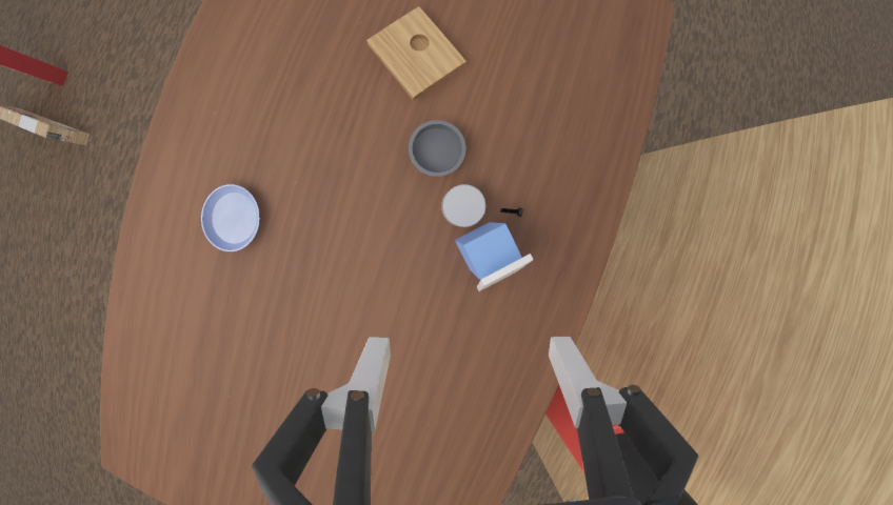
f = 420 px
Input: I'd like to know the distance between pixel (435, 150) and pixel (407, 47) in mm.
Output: 116 mm
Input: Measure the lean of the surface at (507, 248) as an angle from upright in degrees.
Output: 90°
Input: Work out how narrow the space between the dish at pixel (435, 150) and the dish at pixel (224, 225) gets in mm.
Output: 167 mm
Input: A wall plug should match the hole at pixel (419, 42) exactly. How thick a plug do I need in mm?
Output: 21 mm
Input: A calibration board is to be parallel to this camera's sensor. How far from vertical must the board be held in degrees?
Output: 84°
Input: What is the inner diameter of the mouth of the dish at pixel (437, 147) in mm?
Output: 50 mm
